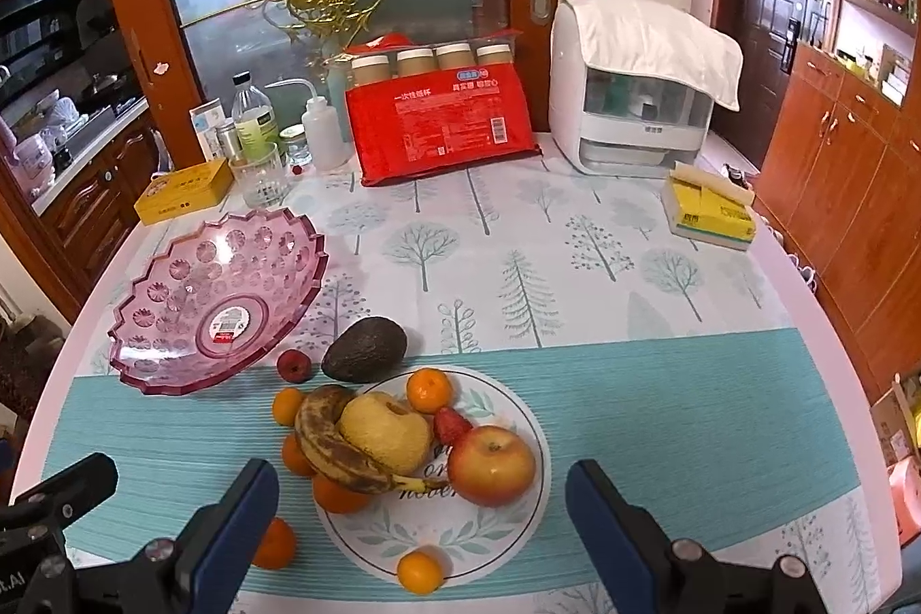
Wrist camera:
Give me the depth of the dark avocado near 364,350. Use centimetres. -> 36.8 cm
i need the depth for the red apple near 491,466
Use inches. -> 11.2 in
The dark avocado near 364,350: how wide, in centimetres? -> 7.7 cm
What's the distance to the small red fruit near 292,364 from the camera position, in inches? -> 15.3 in
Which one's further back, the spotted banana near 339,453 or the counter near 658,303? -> The counter
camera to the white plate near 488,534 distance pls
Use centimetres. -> 30.6 cm
